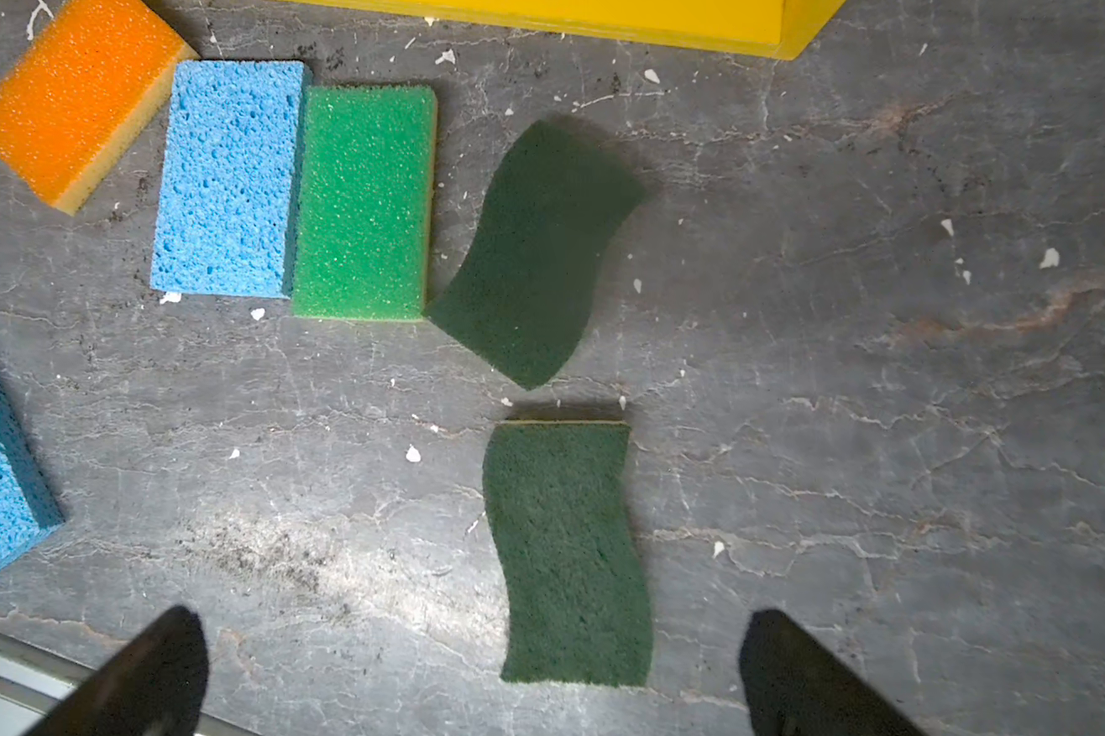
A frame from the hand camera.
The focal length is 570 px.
**Grasp planning: width of the orange sponge? I need it in cm.**
7.6

**What is the depth value of the orange sponge? I need it in cm.**
31.4

**Longest side of the orange sponge — how long? I need it in cm.**
11.3

